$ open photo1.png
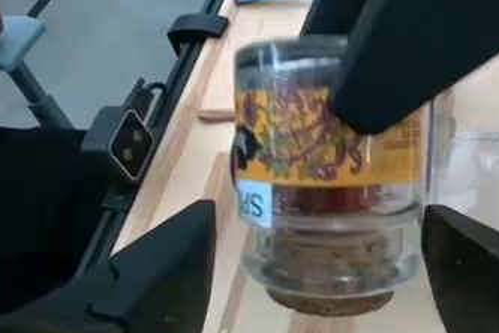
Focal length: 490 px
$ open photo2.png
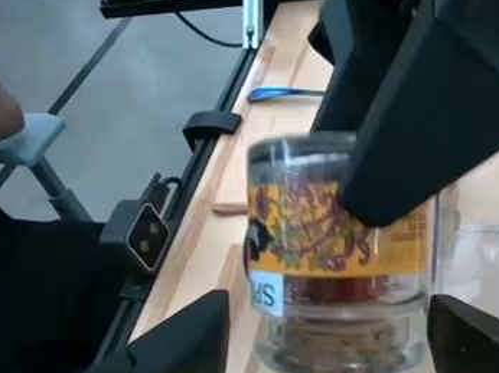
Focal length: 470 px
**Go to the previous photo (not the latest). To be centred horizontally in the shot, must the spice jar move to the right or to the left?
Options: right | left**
left

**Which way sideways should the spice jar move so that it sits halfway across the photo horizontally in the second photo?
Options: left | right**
left

